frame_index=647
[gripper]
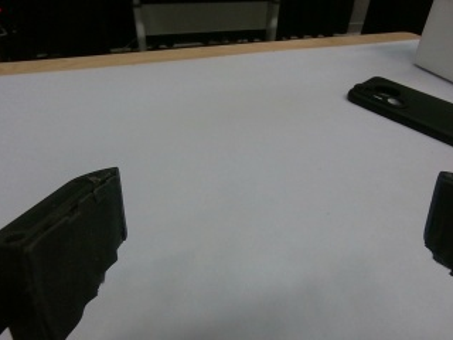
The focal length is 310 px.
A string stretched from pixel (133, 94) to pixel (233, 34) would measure 65.7 inches.
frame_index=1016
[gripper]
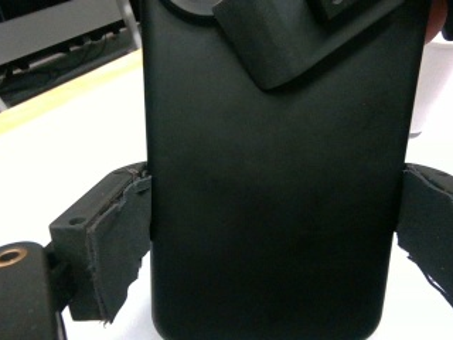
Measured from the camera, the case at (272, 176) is 3.3 inches away.
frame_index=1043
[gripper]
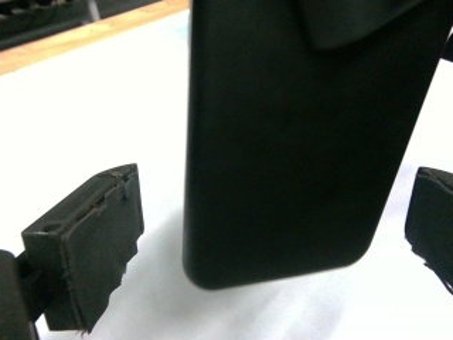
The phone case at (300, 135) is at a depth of 3.5 inches.
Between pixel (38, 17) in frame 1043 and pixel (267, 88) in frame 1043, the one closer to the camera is pixel (267, 88) in frame 1043.
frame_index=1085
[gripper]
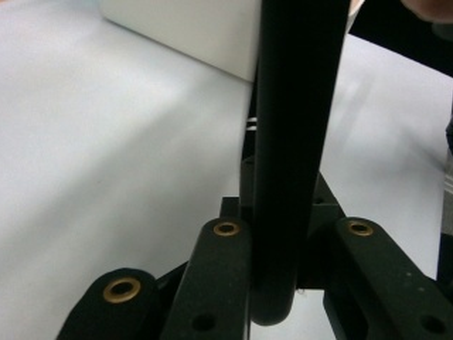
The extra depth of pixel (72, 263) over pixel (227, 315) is 5.2 inches.
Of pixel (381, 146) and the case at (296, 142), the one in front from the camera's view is the case at (296, 142).
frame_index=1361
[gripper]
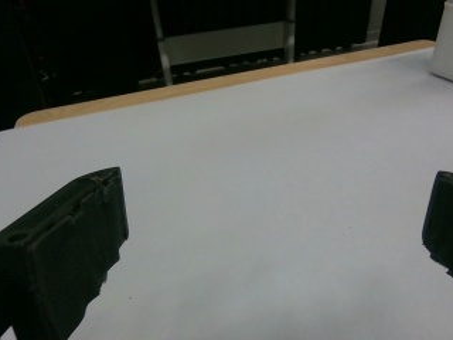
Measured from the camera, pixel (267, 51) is 73.2 inches away.
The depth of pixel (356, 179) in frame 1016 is 3.2 inches.
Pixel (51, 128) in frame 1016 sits 14.2 inches from the camera.
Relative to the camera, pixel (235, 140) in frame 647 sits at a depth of 10.7 inches.
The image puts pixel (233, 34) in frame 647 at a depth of 71.8 inches.
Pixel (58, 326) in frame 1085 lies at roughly 6.4 inches from the camera.
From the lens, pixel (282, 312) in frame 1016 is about 3.5 inches away.
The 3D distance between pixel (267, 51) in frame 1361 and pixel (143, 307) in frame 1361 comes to 74.0 inches.
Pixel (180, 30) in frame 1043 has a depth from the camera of 17.1 inches.
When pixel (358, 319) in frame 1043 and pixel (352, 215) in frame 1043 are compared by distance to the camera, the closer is pixel (352, 215) in frame 1043.
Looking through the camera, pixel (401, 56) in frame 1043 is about 3.3 inches away.
